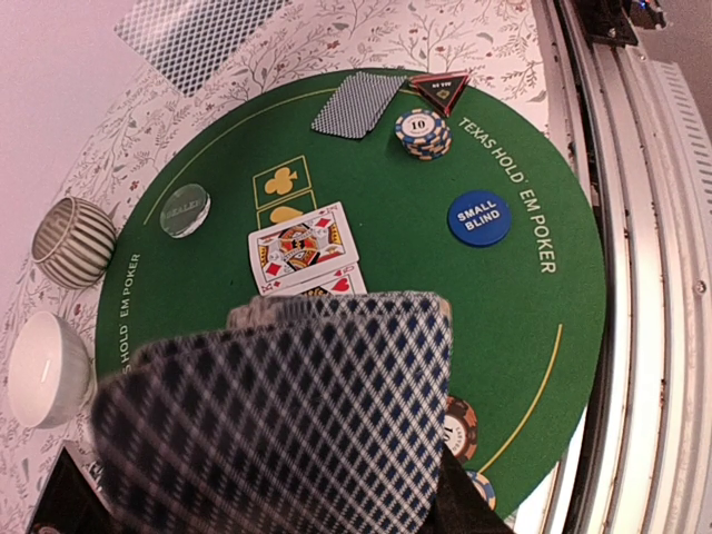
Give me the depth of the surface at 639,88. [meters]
0.284
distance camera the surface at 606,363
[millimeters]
211
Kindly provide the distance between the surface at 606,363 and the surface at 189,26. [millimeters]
321
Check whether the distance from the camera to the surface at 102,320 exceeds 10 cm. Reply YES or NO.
YES
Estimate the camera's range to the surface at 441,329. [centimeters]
6.6
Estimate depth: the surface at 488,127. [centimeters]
30.8
